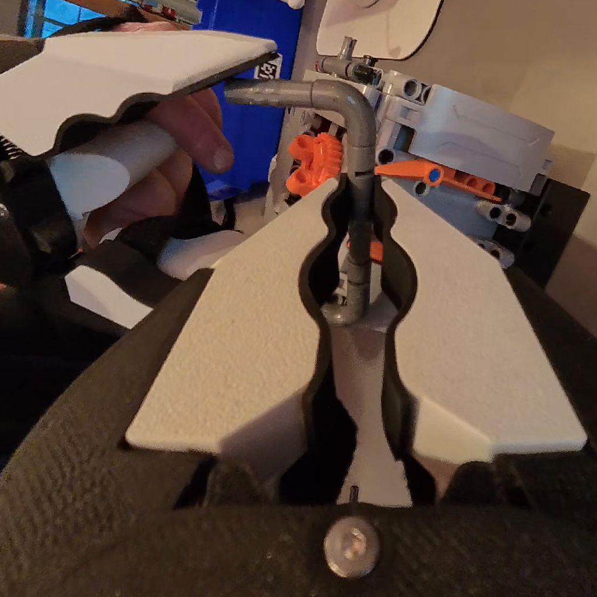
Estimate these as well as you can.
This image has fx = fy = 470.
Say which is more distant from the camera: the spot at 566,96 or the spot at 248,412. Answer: the spot at 566,96
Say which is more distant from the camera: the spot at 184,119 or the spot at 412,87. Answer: the spot at 184,119
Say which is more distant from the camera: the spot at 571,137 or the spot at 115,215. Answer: the spot at 115,215
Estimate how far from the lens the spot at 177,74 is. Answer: 11.6 centimetres
